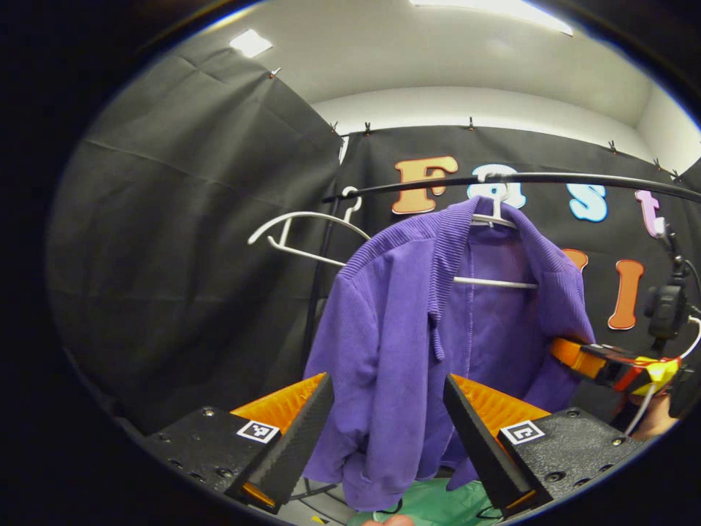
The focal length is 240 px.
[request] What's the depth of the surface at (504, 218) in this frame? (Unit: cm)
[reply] 25.4 centimetres
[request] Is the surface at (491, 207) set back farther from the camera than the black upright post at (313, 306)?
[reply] no
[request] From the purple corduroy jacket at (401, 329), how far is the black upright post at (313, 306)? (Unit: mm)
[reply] 315 millimetres
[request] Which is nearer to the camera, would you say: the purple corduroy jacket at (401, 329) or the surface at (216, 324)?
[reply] the purple corduroy jacket at (401, 329)
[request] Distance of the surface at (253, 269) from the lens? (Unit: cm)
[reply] 73.9 centimetres
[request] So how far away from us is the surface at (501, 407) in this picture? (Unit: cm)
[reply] 7.5 centimetres
